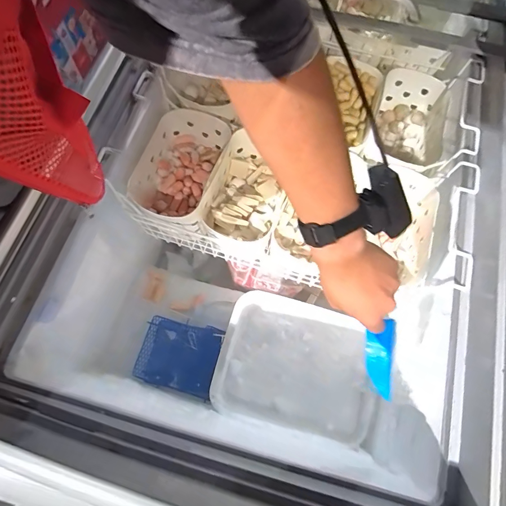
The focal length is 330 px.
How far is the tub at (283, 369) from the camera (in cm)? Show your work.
Endpoints: (218, 356), (376, 397)
Physical size ≈ 36.5 cm
Size in the image = √((376 − 218)² + (397 − 356)²) = 163 px
Depth = focal length × physical size / size in the image = 330 × 36.5 / 163 = 73.9 cm
